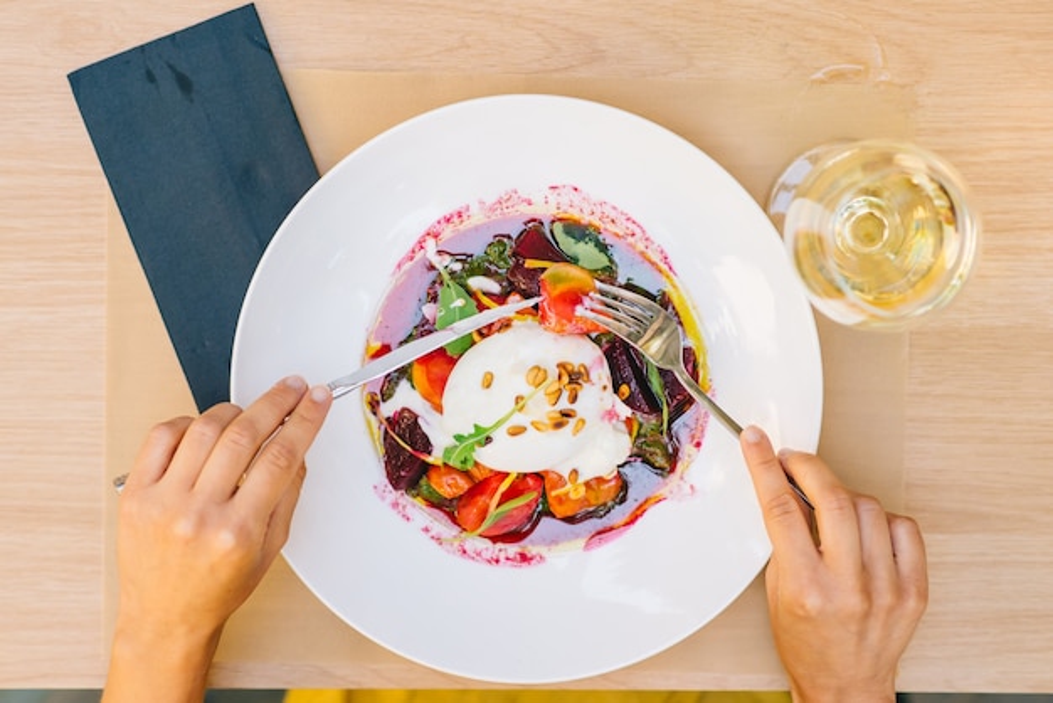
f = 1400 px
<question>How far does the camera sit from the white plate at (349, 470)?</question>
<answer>Depth: 0.665 metres.</answer>
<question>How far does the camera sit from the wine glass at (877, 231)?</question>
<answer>Depth: 0.639 metres.</answer>
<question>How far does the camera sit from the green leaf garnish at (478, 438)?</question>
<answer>Depth: 0.677 metres.</answer>
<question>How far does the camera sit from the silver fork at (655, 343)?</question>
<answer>Depth: 0.656 metres.</answer>
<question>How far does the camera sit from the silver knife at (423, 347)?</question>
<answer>Depth: 0.659 metres.</answer>
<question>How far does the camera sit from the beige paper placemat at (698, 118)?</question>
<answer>Depth: 0.674 metres.</answer>
